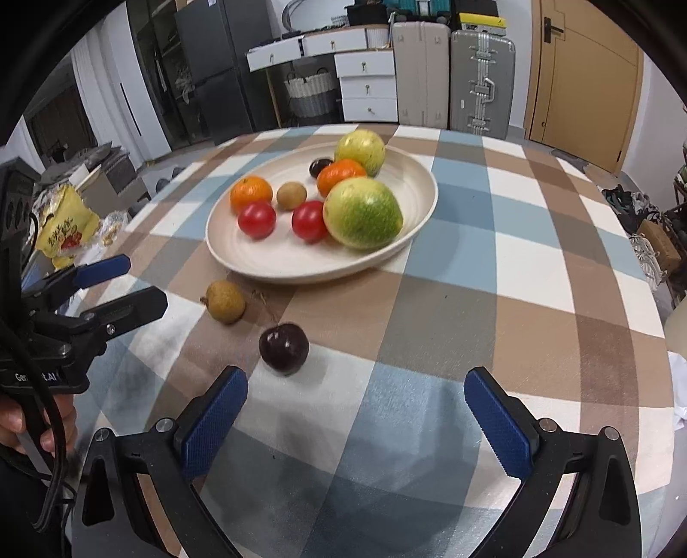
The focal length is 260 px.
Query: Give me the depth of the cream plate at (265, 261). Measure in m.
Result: 0.217
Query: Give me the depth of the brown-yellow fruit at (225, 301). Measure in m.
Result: 0.170
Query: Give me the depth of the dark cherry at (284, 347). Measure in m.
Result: 0.145
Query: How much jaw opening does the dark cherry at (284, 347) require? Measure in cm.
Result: 3.0
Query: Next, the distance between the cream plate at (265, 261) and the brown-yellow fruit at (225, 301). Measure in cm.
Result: 6.0
